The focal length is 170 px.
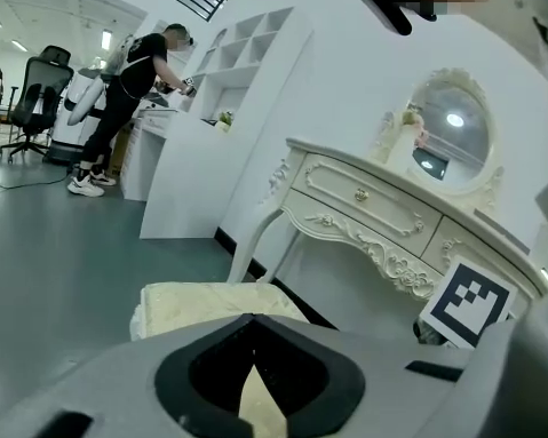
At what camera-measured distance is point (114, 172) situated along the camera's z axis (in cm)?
137.3

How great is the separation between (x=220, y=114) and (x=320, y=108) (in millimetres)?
646

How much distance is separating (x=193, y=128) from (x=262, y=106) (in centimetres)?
50.6

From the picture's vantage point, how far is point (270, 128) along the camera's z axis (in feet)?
3.642

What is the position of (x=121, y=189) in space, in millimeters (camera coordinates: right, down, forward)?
(-1351, -291, 1196)

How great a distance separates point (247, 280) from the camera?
101.7 cm

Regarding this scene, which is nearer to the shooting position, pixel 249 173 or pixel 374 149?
pixel 374 149

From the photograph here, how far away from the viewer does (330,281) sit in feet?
2.816

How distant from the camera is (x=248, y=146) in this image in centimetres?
113.9

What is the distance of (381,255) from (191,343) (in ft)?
1.490

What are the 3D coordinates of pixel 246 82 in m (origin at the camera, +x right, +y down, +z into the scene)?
(-0.191, -1.106, 1.191)

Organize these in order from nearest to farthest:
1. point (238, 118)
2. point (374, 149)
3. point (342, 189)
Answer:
1. point (342, 189)
2. point (374, 149)
3. point (238, 118)

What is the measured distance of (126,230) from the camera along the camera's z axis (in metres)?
0.817

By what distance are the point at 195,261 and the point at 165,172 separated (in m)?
0.539

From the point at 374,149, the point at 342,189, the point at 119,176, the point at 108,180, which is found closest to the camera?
the point at 342,189

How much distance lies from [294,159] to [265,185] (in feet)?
1.897

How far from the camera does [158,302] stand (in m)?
0.163

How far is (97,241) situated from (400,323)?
155.6cm

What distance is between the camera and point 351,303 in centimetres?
79.2

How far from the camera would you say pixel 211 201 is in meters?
1.130

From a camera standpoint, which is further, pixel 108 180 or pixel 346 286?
pixel 108 180

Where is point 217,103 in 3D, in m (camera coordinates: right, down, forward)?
(-0.503, -1.113, 1.426)
